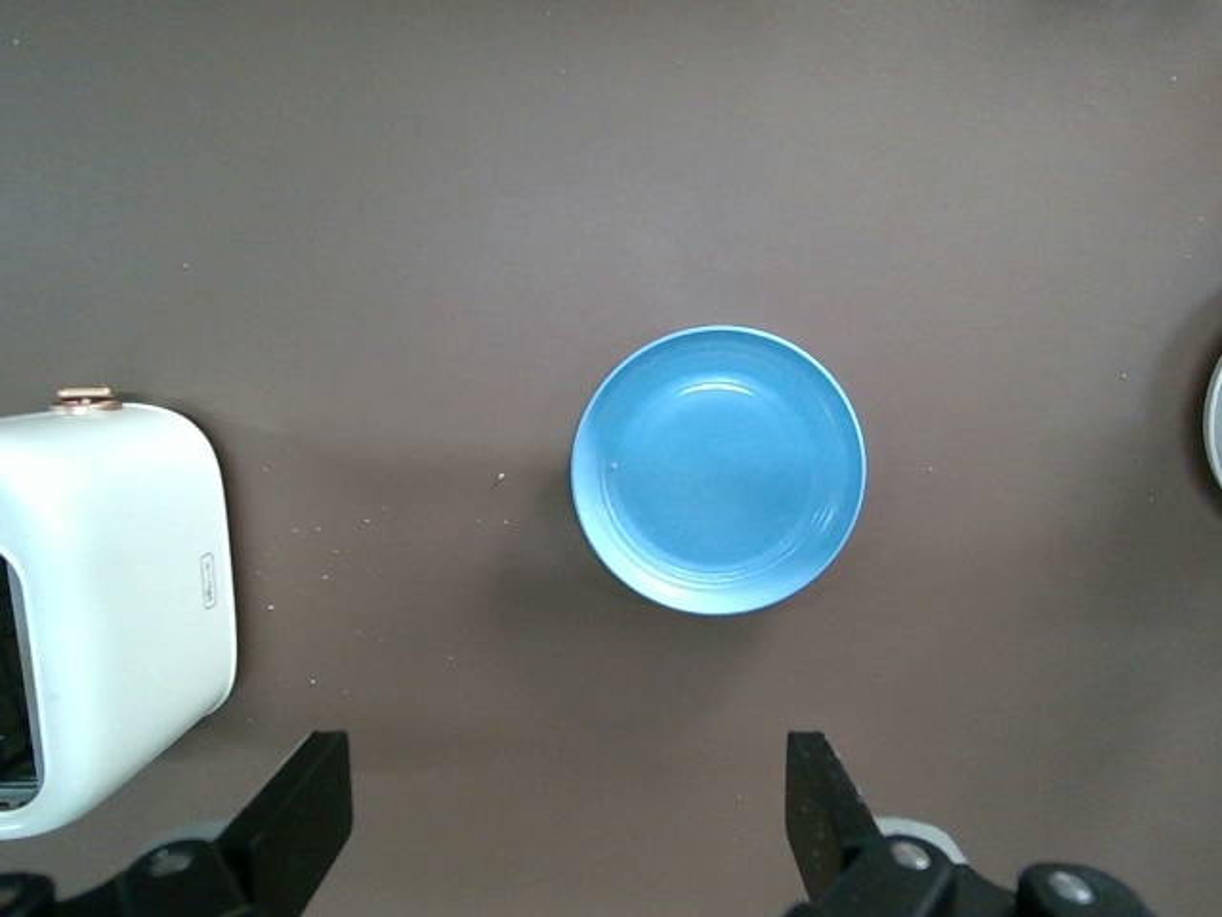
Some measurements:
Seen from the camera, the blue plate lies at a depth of 20.2 inches.
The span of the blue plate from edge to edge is 7.8 inches.
